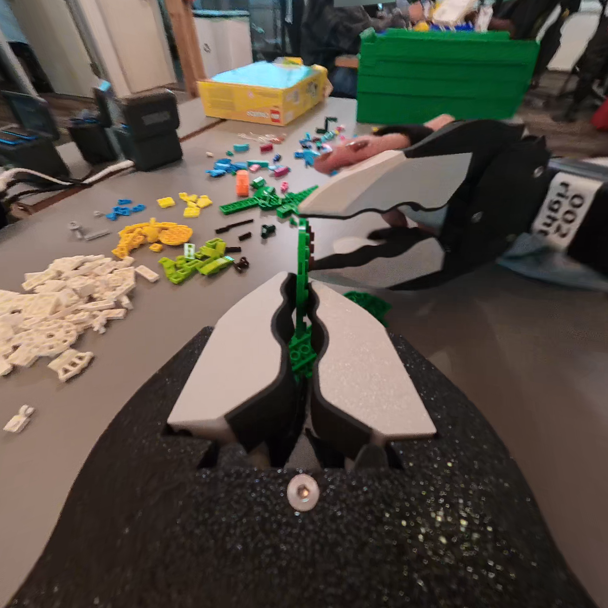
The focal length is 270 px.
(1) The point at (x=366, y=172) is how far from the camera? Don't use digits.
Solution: Thirteen centimetres.
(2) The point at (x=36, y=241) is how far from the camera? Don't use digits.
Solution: Twenty-eight centimetres.
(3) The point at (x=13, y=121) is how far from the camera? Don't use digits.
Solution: Two hundred seventy-six centimetres.
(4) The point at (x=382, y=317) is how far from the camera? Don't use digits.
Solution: Twenty centimetres.
